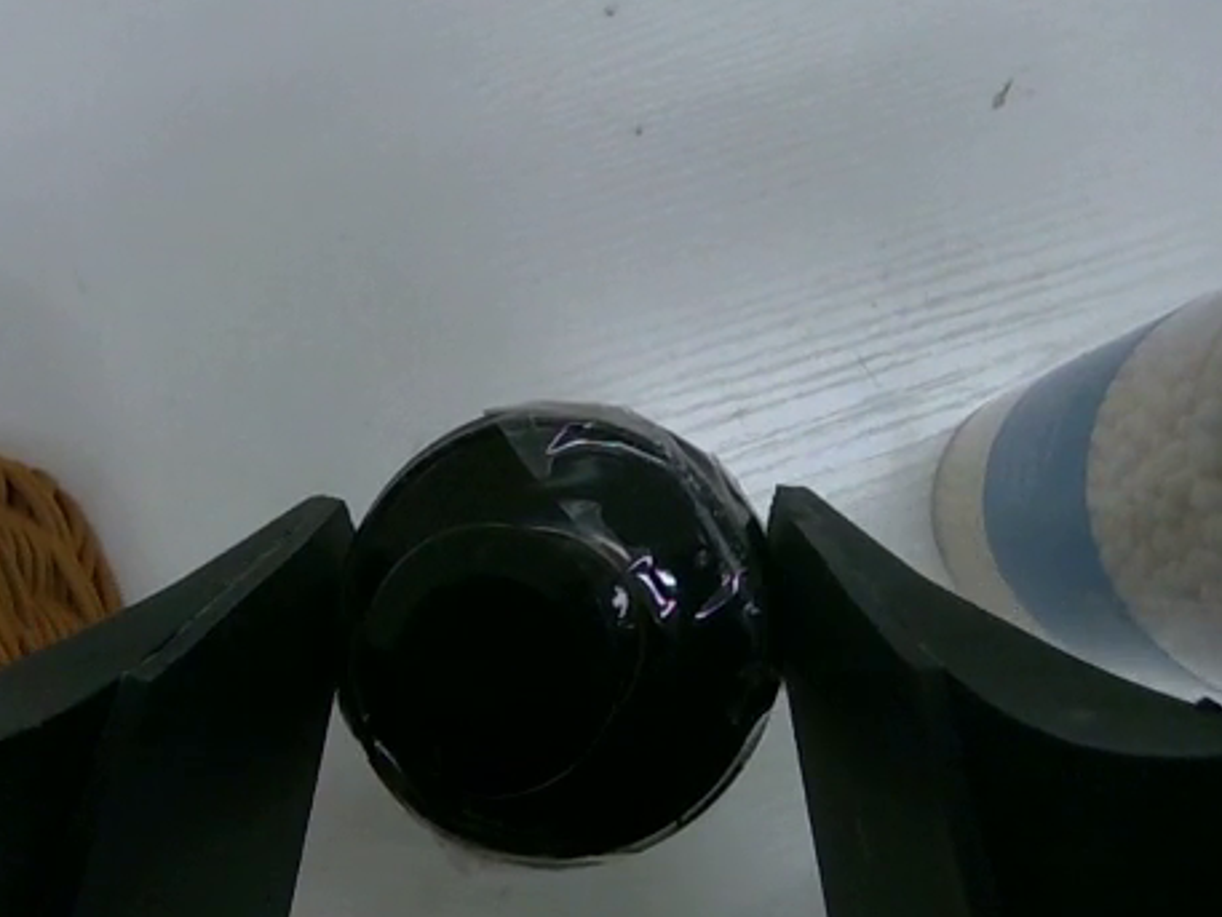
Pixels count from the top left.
the black-capped bottle @ x=552, y=626 width across (cm): 4.8
line length the blue-banded pale jar @ x=1180, y=506 to the black-capped bottle @ x=552, y=626 (cm): 7.3
